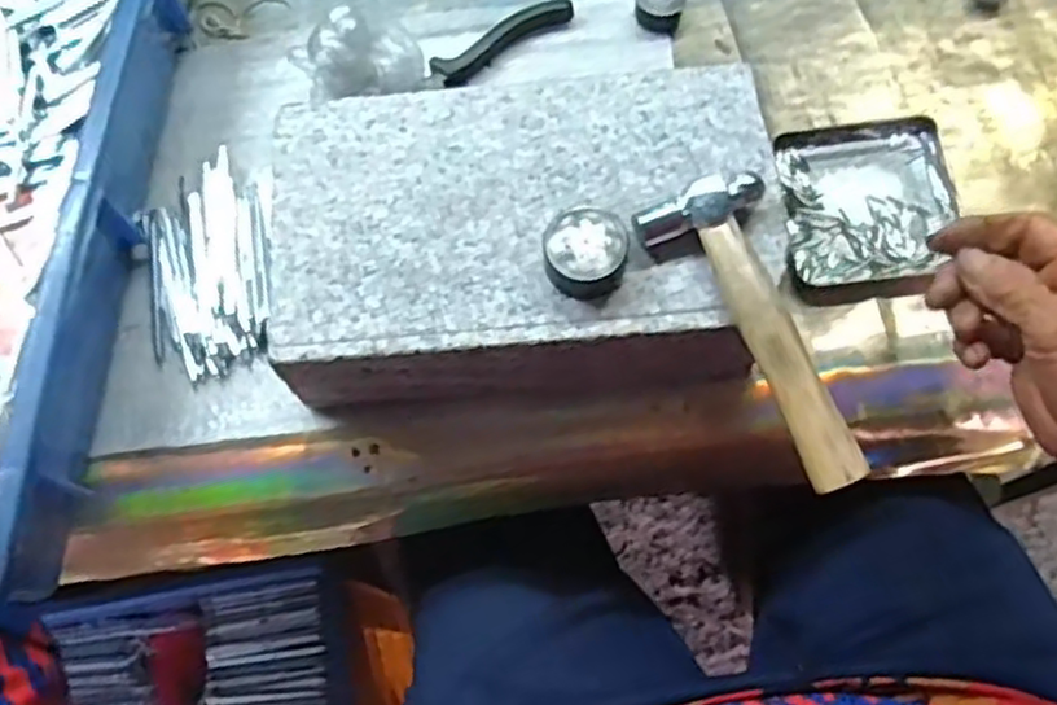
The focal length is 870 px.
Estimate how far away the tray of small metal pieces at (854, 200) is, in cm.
49.4
